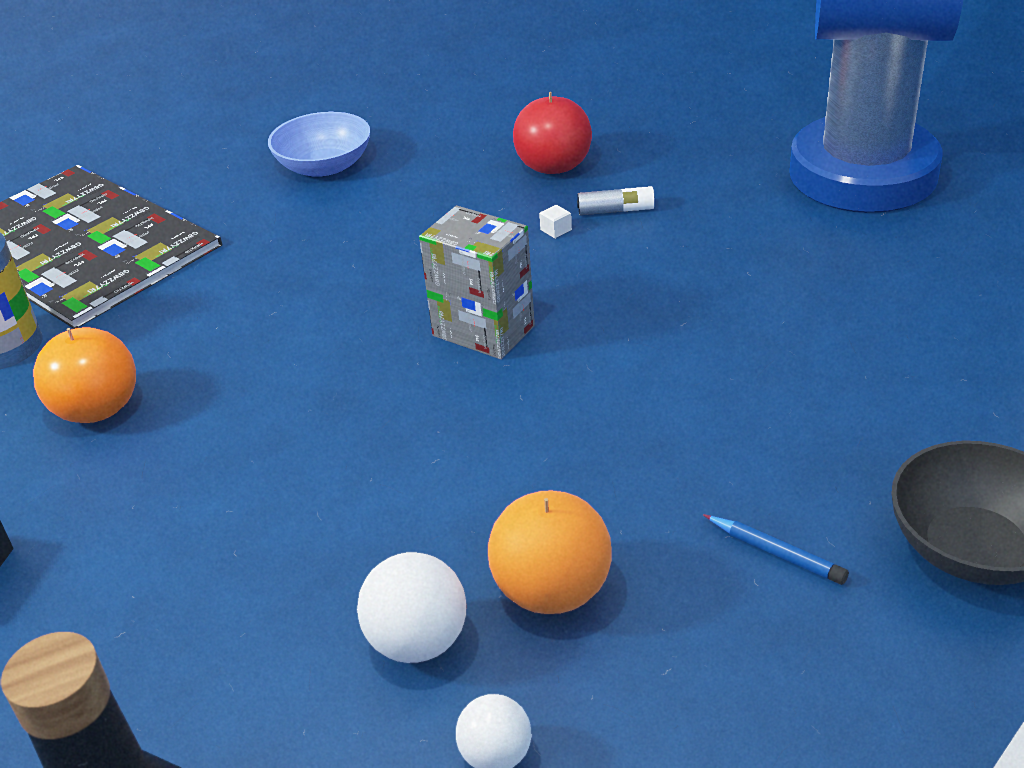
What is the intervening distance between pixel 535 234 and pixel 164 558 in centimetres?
46.7

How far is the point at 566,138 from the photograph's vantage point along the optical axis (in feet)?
3.850

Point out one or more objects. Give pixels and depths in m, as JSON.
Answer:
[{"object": "battery", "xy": [615, 200], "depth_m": 1.143}, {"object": "bowl", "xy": [965, 509], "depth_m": 0.829}]

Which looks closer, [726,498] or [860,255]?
[726,498]

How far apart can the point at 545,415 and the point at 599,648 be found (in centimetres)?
22.5

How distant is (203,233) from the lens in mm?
1159

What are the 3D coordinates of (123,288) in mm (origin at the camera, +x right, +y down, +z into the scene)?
(-345, -85, 1096)

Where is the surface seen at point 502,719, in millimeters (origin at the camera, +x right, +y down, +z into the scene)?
(-5, 185, 681)

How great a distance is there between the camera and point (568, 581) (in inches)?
29.41

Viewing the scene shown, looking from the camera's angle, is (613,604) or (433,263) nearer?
(613,604)

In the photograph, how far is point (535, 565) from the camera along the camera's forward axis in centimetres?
74.4

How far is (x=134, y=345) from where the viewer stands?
1.045 meters

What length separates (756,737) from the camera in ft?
2.325

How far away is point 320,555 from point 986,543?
443mm

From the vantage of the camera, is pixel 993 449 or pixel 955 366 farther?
pixel 955 366

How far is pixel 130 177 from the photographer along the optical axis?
4.179 feet

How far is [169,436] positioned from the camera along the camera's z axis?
3.117 feet

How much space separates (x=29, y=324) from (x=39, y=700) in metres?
0.712
